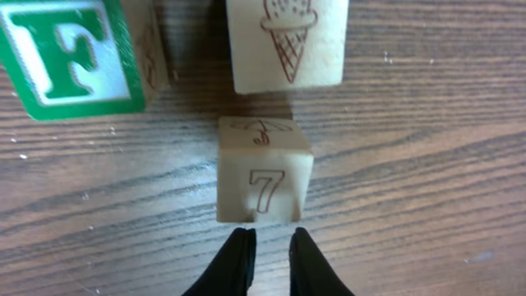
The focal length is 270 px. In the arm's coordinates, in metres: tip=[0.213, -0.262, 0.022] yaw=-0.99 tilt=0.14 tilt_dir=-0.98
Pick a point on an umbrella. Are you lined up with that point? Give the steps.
Umbrella: at (260, 126)
Where the gripper would land: (252, 190)
Gap right in the image ≈ 0.002 m
Gap up in the image ≈ 0.036 m
Image right, in the arm's axes = (cos(yaw), sin(yaw)) = (cos(-0.99), sin(-0.99)) = (0.549, -0.836)
Image up, in the arm's axes = (-sin(yaw), cos(yaw)) = (0.836, 0.549)
Move = gap right · image right + gap up · image up = 0.002 · (0.549, -0.836) + 0.036 · (0.836, 0.549) = (0.031, 0.018) m
Goal = tip + move = (0.213, -0.262) + (0.031, 0.018) = (0.244, -0.244) m
Distance to move = √(0.031² + 0.018²) = 0.036 m
Lined up (within 0.02 m)? 0.036 ≥ 0.02, so no
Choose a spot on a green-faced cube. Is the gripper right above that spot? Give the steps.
Green-faced cube: at (83, 56)
Where the gripper would land: (252, 190)
Gap right in the image ≈ -0.043 m
Gap up in the image ≈ 0.064 m
Image right, in the arm's axes = (cos(yaw), sin(yaw)) = (cos(-0.99), sin(-0.99)) = (0.549, -0.836)
Image up, in the arm's axes = (-sin(yaw), cos(yaw)) = (0.836, 0.549)
Move = gap right · image right + gap up · image up = -0.043 · (0.549, -0.836) + 0.064 · (0.836, 0.549) = (0.030, 0.071) m
Goal = tip + move = (0.213, -0.262) + (0.030, 0.071) = (0.243, -0.191) m
Distance to move = √(0.030² + 0.071²) = 0.077 m
Lined up (within 0.02 m)? 0.077 ≥ 0.02, so no
